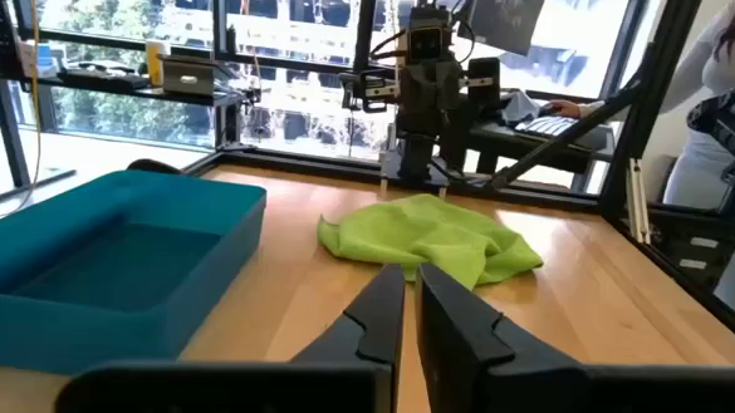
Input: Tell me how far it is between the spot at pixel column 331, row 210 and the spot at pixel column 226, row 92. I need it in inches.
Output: About 60.9 in
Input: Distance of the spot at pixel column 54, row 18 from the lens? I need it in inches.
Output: About 114.6 in
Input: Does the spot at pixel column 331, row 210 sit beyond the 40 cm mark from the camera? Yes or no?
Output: Yes
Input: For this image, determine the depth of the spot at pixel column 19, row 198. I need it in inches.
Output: About 108.9 in
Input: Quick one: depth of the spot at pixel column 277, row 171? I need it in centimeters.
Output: About 78.9 cm
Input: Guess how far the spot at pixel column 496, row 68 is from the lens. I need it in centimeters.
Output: About 56.1 cm
